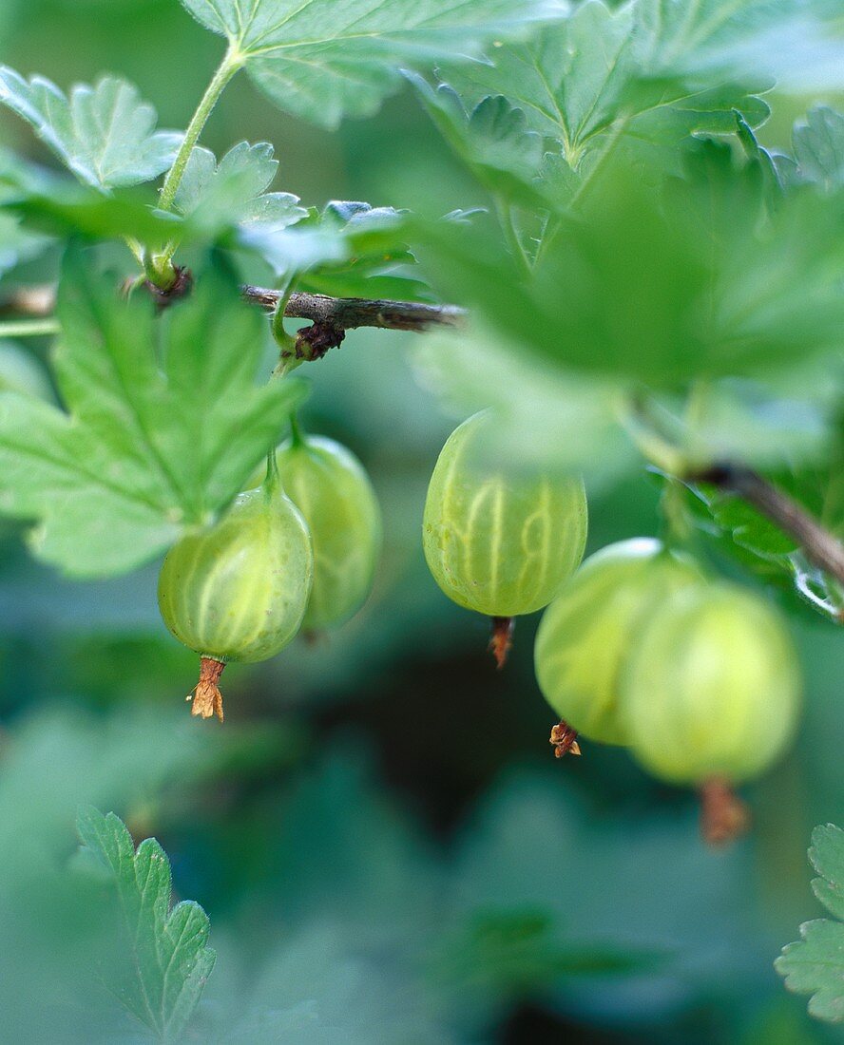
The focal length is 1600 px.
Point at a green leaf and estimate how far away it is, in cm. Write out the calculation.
Pixel: (332, 240)
Endpoints: (241, 244), (405, 234)
Apparent size = √((405 − 241)² + (244 − 234)²) = 164 px
True size ≈ 1.5 cm
Distance = focal length × true size / apparent size = 1600 × 1.5 / 164 = 14.6 cm
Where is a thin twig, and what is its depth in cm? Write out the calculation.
Pixel: (356, 312)
Endpoints: (243, 296), (461, 320)
Apparent size = √((461 − 243)² + (320 − 296)²) = 219 px
True size ≈ 2.3 cm
Distance = focal length × true size / apparent size = 1600 × 2.3 / 219 = 16.8 cm
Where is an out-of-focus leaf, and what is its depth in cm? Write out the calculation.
Pixel: (528, 401)
Endpoints: (422, 345), (633, 458)
Apparent size = √((633 − 422)² + (458 − 345)²) = 239 px
True size ≈ 1.9 cm
Distance = focal length × true size / apparent size = 1600 × 1.9 / 239 = 12.7 cm
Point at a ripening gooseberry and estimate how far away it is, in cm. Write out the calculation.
Pixel: (238, 585)
Endpoints: (194, 712), (273, 456)
Apparent size = √((273 − 194)² + (712 − 456)²) = 268 px
True size ≈ 2.7 cm
Distance = focal length × true size / apparent size = 1600 × 2.7 / 268 = 16.1 cm
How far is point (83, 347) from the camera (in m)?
0.147
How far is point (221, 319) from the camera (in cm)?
14.5
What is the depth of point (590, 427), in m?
0.125
